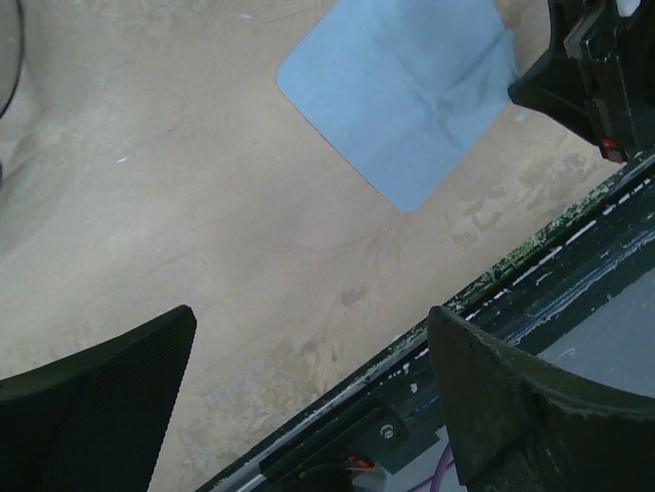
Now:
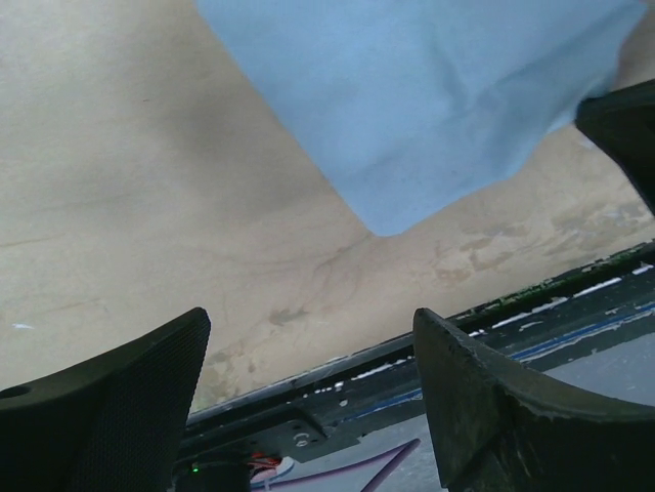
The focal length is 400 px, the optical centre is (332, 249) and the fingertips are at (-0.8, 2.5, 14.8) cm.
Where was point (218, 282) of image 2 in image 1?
[302, 270]
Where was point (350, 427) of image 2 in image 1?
[426, 417]
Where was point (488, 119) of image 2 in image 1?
[449, 114]
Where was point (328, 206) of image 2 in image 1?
[366, 195]
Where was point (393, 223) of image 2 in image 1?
[412, 200]
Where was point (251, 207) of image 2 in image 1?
[317, 204]
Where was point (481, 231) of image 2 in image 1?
[473, 197]
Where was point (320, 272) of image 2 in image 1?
[370, 250]
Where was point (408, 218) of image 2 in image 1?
[419, 195]
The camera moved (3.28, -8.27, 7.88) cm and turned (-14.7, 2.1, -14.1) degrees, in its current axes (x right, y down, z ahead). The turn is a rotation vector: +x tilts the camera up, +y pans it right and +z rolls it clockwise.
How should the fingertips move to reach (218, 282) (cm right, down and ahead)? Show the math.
Match in image 1: (302, 270)
Lens distortion: small
Corrected for the turn = (302, 270) rotated by (14.7, -2.1, 14.1) degrees = (295, 157)
Disparity in y = 157 − 282 = -125 px
Pixels from centre = 157 − 249 = -92 px
Depth = (focal length × move down − pixels from centre × move ahead) / disparity = (400 × (-8.27) − (-92) × 7.88) / (-125) = (-3308 − (-724.96)) / (-125) = -2583.04 / (-125) = 20.7 cm
Right of the camera = (x − centre x) × depth / focal length = (218 − 332) × 20.7 / 400 = -5.9 cm
Down from the camera = (y − centre y) × depth / focal length = (282 − 249) × 20.7 / 400 = 1.7 cm
From the fingertips = (right, down, depth) − fingertips = (-5.9, 1.7, 20.7) − (-0.8, 2.5, 14.8) = (-5.1, -0.8, 5.9) cm
Between the fingers? no
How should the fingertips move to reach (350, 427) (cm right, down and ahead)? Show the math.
Match in image 1: (426, 417)
Lens distortion: small
Corrected for the turn = (426, 417) rotated by (14.7, -2.1, 14.1) degrees = (376, 320)
Disparity in y = 320 − 427 = -107 px
Pixels from centre = 320 − 249 = 71 px
Depth = (focal length × move down − pixels from centre × move ahead) / disparity = (400 × (-8.27) − 71 × 7.88) / (-107) = (-3308 − 559.48) / (-107) = -3867.48 / (-107) = 36.1 cm
Right of the camera = (x − centre x) × depth / focal length = (350 − 332) × 36.1 / 400 = 1.6 cm
Down from the camera = (y − centre y) × depth / focal length = (427 − 249) × 36.1 / 400 = 16.1 cm
From the fingertips = (right, down, depth) − fingertips = (1.6, 16.1, 36.1) − (-0.8, 2.5, 14.8) = (2.4, 13.6, 21.3) cm
Between the fingers? no
